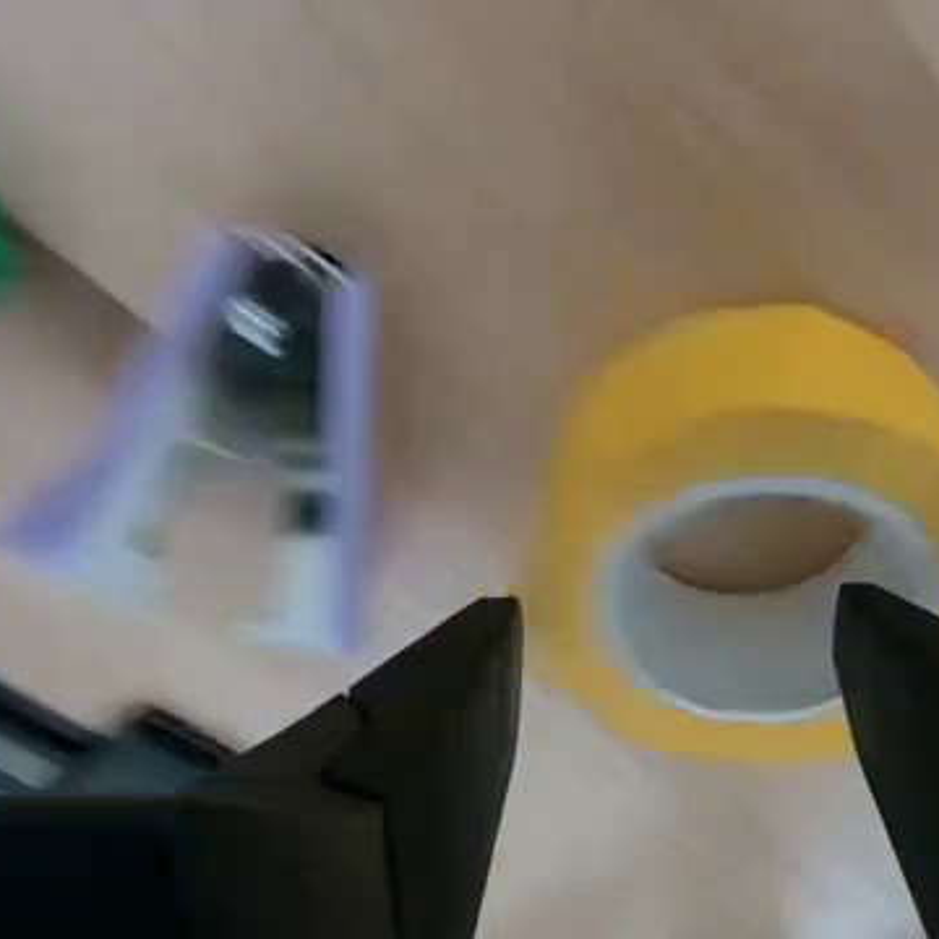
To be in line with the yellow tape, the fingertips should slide 0.3 inches to the right.
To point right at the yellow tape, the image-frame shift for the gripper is up.
